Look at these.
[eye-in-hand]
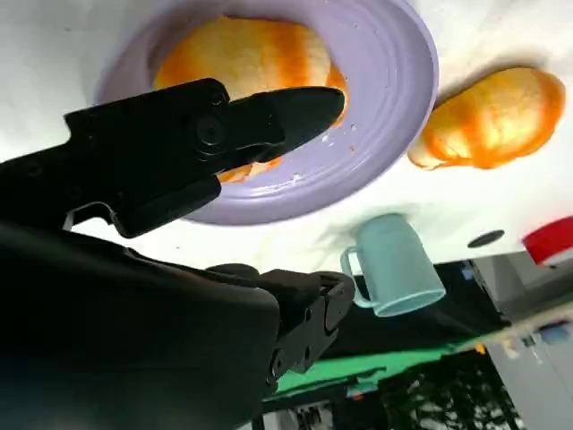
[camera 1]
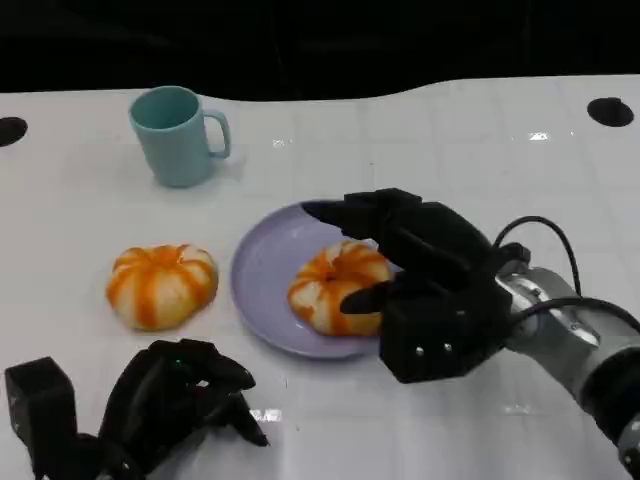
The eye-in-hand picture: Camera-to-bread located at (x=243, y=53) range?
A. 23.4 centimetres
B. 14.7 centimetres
B.
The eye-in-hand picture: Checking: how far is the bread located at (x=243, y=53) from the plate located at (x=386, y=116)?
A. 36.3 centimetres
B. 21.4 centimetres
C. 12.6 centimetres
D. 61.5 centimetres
C.
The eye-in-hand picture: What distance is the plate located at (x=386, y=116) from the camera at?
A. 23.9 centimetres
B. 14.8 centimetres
A.
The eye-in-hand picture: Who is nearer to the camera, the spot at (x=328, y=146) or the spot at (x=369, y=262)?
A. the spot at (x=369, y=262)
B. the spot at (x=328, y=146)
B.
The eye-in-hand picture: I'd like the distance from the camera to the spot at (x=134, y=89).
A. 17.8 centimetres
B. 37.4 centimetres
A.
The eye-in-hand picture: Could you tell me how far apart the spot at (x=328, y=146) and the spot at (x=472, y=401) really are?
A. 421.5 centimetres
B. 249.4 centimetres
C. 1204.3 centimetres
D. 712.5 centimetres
A.
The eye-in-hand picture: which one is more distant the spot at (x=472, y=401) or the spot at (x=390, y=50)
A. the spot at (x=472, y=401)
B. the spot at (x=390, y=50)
A.
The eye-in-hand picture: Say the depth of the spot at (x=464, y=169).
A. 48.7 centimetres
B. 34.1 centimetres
B.
